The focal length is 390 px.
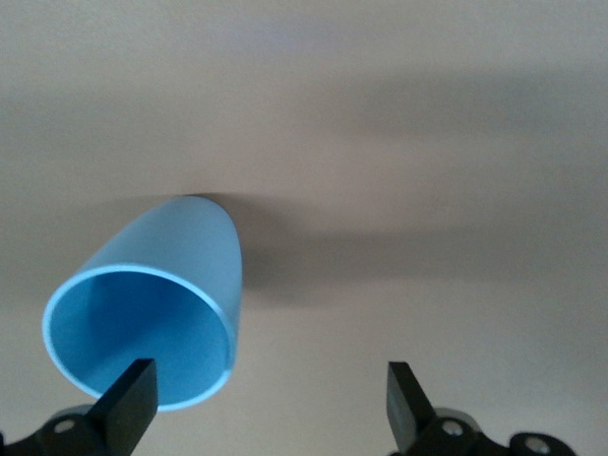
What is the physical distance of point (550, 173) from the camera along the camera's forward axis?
238mm

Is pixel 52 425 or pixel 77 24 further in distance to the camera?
pixel 77 24

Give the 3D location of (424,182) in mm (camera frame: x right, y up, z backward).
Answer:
(74, 28, -241)

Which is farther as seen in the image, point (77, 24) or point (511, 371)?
point (511, 371)

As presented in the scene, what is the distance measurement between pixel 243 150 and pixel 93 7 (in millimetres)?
105

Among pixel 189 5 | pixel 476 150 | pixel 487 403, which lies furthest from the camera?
pixel 487 403

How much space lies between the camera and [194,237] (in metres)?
0.185

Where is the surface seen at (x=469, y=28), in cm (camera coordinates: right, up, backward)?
(8.6, 10.4, -20.4)

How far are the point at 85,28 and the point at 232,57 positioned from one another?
78mm

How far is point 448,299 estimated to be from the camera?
280 millimetres

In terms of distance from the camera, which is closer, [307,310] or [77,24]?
[77,24]

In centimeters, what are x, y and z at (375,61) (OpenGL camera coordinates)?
(3.8, 9.0, -21.1)

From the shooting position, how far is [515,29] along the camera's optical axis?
204mm

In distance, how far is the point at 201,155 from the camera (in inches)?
9.23

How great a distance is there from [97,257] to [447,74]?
0.197m

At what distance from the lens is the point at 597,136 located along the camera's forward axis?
228mm

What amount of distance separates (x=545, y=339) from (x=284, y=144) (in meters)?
0.245

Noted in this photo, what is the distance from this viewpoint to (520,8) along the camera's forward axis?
199 millimetres

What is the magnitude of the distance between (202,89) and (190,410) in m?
0.264

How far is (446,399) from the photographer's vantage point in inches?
12.79

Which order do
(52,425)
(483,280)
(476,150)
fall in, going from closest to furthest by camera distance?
(52,425) → (476,150) → (483,280)

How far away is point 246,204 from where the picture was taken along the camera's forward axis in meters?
0.248

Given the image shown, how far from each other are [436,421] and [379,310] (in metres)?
0.177
